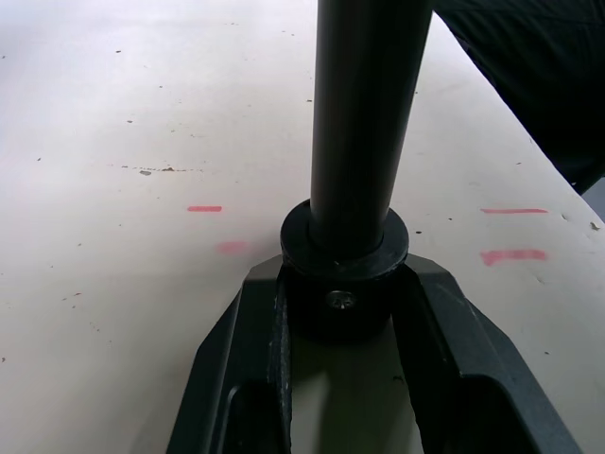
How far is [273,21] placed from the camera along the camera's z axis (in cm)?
25.3

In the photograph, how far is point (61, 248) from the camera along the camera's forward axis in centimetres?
11.5

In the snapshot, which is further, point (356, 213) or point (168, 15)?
point (168, 15)

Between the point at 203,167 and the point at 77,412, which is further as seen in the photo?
the point at 203,167

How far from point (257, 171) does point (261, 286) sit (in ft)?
0.24

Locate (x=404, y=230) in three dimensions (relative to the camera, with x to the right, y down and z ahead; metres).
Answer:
(0.023, 0.000, 0.083)

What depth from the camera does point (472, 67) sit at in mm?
213

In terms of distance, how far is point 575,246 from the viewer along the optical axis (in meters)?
0.12

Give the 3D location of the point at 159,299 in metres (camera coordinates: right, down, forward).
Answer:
(-0.040, 0.020, 0.103)

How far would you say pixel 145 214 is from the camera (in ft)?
0.41

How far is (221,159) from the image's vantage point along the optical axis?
0.15 m

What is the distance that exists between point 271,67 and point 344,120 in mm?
163

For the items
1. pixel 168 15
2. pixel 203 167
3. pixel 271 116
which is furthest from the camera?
pixel 168 15

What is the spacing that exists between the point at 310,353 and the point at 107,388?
0.05m

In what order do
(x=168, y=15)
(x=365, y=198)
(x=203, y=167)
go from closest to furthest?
(x=365, y=198) → (x=203, y=167) → (x=168, y=15)

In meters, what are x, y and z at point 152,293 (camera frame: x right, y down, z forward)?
(-0.042, 0.018, 0.104)

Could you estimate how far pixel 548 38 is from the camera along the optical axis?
50.1 cm

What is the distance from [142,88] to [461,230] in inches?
6.47

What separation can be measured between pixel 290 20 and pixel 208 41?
64 millimetres

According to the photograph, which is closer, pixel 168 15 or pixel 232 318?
pixel 232 318

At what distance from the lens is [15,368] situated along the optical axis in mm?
89

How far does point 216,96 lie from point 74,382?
0.454 ft

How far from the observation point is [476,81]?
20.1cm
